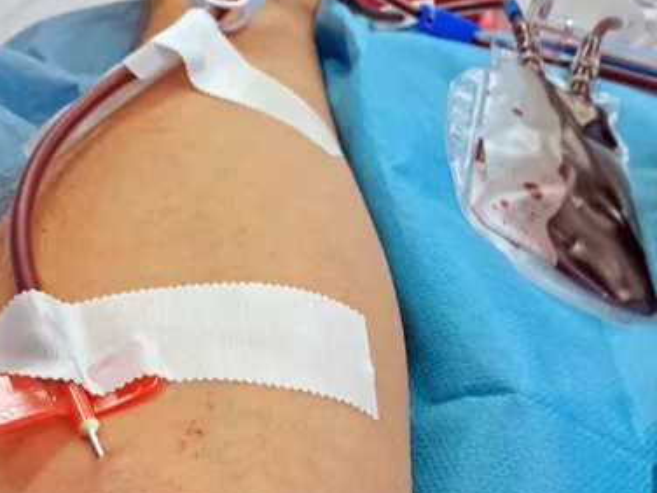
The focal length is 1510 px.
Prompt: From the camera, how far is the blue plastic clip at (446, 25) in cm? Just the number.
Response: 60.3

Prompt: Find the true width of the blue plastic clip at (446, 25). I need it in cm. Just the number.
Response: 1.0

